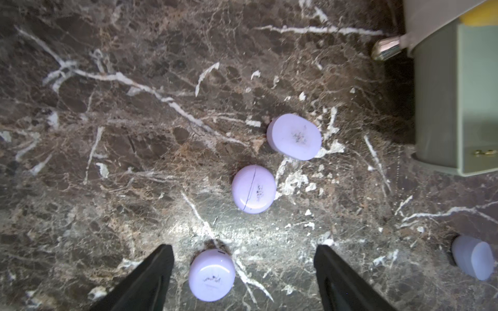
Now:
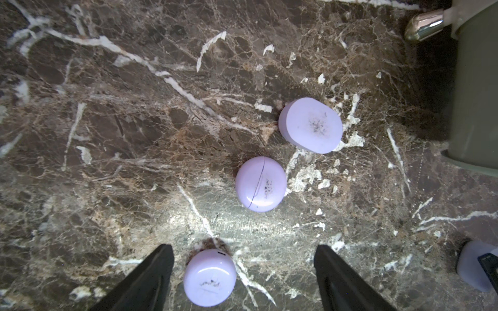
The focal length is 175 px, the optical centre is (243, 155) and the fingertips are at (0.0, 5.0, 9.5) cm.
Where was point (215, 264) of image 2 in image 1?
[215, 262]
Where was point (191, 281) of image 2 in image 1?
[195, 278]
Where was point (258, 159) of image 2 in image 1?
[250, 167]
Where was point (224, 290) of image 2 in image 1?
[225, 286]
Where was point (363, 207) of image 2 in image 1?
[348, 207]
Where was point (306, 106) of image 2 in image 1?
[288, 120]
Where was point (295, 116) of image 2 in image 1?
[280, 129]
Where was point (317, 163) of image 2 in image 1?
[303, 168]
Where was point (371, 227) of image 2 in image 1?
[357, 225]
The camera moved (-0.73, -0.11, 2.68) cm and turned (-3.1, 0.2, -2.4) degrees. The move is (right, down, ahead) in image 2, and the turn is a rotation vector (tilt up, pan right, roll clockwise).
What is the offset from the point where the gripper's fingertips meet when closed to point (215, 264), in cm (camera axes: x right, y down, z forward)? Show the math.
Same point in image 1: (215, 262)
Lens distortion: small
With the camera's turn undone = (215, 262) rotated by (3.1, -0.2, 2.4) degrees = (211, 248)
Parallax in y = 248 − 264 = -16 px
Pixels from centre = 248 − 155 = 93 px
Depth = (focal length × move down − pixels from centre × move ahead) / parallax = (175 × (-0.11) − 93 × 2.68) / (-16) = (-19.25 − 249.24) / (-16) = -268.49 / (-16) = 16.8 cm
Right of the camera ≈ -2.7 cm
Down from the camera ≈ 9.8 cm
From the fingertips = (right, down, depth) − fingertips = (-2.7, 9.8, 16.8) − (0.0, 5.0, 9.5) = (-2.7, 4.8, 7.3) cm
Between the fingers? no
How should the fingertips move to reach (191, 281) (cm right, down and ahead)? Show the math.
Same point in image 1: (195, 278)
Lens distortion: small
With the camera's turn undone = (195, 278) rotated by (3.1, -0.2, 2.4) degrees = (191, 262)
Parallax in y = 262 − 281 = -19 px
Pixels from centre = 262 − 155 = 107 px
Depth = (focal length × move down − pixels from centre × move ahead) / parallax = (175 × (-0.11) − 107 × 2.68) / (-19) = (-19.25 − 286.76) / (-19) = -306.01 / (-19) = 16.1 cm
Right of the camera ≈ -4.8 cm
Down from the camera ≈ 10.9 cm
From the fingertips = (right, down, depth) − fingertips = (-4.8, 10.9, 16.1) − (0.0, 5.0, 9.5) = (-4.8, 5.9, 6.6) cm
Between the fingers? no
